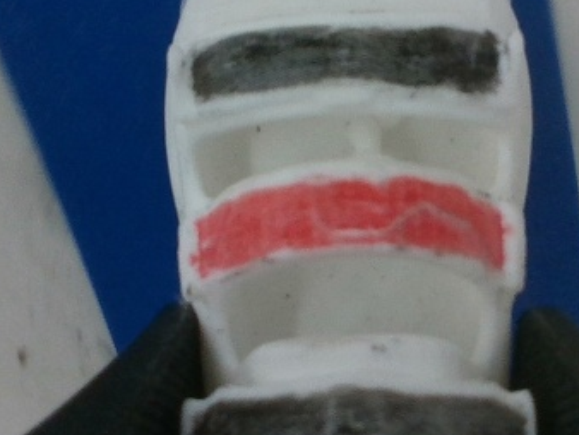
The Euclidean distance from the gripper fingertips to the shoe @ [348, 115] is 4.6 centimetres.
